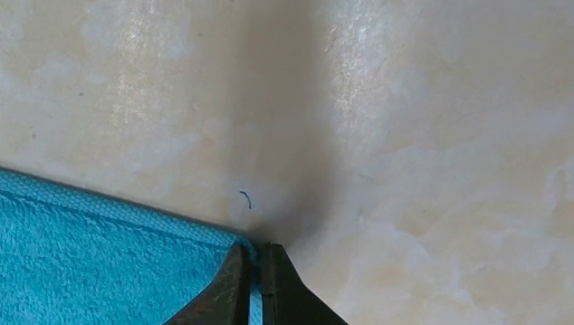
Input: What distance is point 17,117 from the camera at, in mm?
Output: Point 17,117 sits about 128 millimetres away.
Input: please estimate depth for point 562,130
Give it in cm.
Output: Roughly 13.7 centimetres.
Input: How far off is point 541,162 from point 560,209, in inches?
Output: Just about 0.7 inches.
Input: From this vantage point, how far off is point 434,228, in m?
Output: Approximately 0.149 metres.
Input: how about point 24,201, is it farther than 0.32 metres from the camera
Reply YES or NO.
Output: NO.
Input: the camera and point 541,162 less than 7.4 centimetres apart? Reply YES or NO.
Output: NO.
